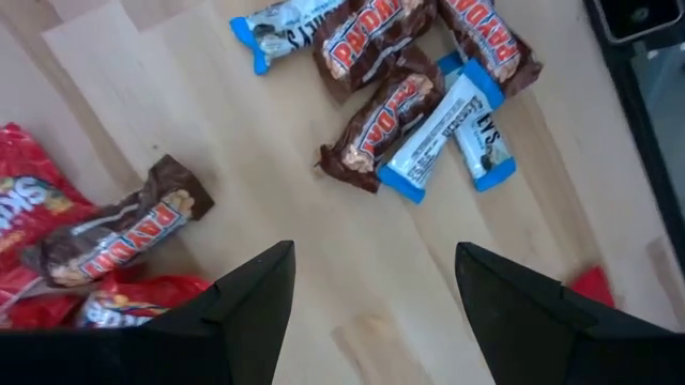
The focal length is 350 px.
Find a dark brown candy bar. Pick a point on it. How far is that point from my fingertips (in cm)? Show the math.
Where the fingertips would meet: pixel (377, 256), depth ≈ 11.0 cm
Dark brown candy bar: pixel (87, 249), depth ≈ 18.0 cm
Forward = object depth - fingertip depth = 18.0 - 11.0 = 7.0 cm
Right of the fingertips ≈ -14.6 cm
Down from the fingertips ≈ 0.9 cm
Straight-line distance = √(forward² + right² + down²) = √(7.0² + (-14.6)² + 0.9²) = 16.2 cm
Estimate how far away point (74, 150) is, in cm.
19.2
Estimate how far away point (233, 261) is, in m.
0.22
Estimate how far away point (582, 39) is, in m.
0.25
